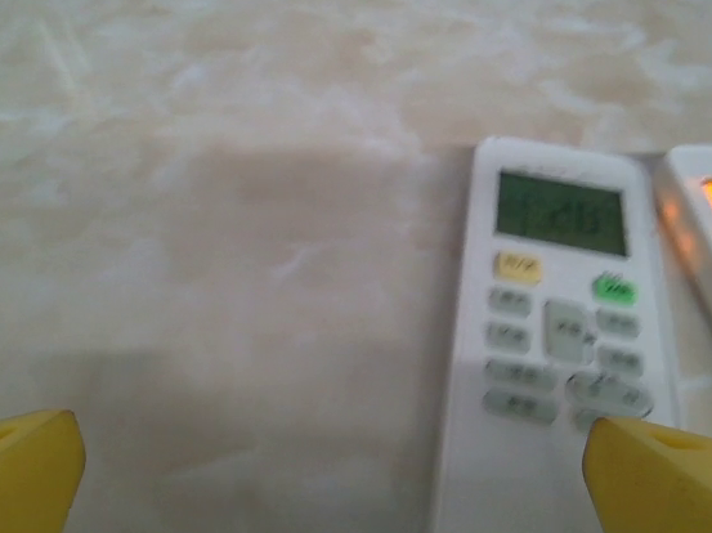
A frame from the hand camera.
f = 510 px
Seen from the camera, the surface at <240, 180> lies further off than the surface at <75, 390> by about forty-five millimetres.
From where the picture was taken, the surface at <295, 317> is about one hundred forty-eight millimetres away.
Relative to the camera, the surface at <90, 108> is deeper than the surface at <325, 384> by fifty-seven millimetres.
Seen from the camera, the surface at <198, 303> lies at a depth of one hundred forty-nine millimetres.
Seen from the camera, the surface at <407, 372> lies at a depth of one hundred forty millimetres.
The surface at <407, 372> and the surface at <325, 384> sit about twenty-three millimetres from each other.
